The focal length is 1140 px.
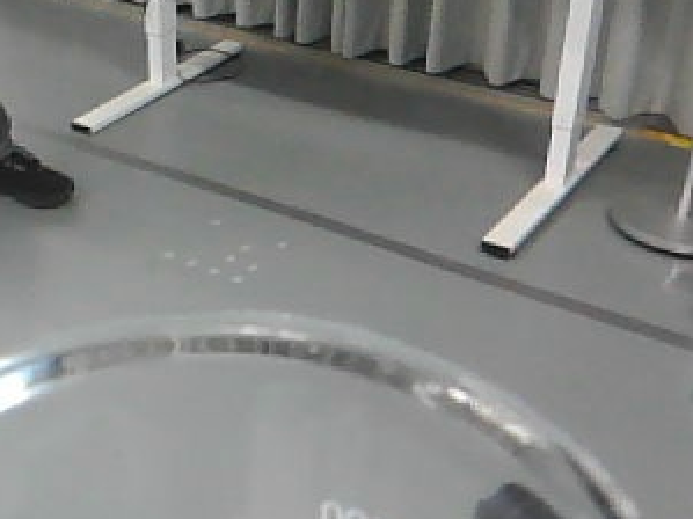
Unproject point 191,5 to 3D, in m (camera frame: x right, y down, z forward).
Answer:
(-0.460, -0.753, 3.374)

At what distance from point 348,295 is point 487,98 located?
39.65 inches

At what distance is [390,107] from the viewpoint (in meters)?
2.89

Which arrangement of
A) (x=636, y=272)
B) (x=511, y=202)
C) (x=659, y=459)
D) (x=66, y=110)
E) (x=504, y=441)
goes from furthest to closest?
(x=66, y=110) > (x=511, y=202) > (x=636, y=272) > (x=659, y=459) > (x=504, y=441)

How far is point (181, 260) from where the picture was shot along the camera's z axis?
2.19m

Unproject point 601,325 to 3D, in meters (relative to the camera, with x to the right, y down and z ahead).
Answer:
(0.443, 0.117, 2.078)

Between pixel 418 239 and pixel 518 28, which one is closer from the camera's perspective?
pixel 418 239

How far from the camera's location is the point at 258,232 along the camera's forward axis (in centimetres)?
230.8

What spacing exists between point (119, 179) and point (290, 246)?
0.47 meters

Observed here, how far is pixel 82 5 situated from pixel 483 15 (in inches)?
50.15

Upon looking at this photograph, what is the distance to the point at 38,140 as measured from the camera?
2.63 meters

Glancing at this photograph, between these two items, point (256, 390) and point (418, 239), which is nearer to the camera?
point (256, 390)

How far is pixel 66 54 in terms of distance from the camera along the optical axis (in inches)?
122.85

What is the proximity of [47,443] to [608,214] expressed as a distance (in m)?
2.39

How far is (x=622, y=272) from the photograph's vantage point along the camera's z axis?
7.381ft

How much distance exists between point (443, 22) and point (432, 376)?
9.508 ft

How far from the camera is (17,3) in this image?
3.47m

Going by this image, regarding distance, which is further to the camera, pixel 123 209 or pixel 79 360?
pixel 123 209

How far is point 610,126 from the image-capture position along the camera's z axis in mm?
2773

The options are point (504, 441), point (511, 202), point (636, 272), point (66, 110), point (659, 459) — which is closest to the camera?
point (504, 441)

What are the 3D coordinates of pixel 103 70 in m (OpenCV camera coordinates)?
(-0.652, -0.509, 3.029)

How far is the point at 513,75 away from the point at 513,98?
68mm

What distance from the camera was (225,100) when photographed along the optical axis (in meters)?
2.88
